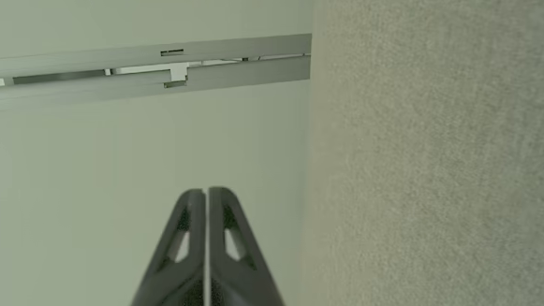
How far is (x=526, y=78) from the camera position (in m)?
0.138

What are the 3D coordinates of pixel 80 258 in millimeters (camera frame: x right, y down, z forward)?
(-266, 148, 609)

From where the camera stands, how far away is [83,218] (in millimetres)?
586

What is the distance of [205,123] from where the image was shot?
62.6 centimetres

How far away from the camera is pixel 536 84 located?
13.6 centimetres

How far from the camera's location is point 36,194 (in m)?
0.555

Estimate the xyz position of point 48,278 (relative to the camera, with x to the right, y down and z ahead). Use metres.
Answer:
(-0.314, 0.178, 0.609)

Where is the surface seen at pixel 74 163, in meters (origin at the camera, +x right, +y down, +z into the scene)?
(-0.249, 0.013, 0.555)

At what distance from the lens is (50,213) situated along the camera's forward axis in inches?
22.38

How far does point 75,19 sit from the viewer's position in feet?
1.636

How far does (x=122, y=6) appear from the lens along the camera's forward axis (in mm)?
511

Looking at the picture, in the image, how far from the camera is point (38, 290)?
613 mm
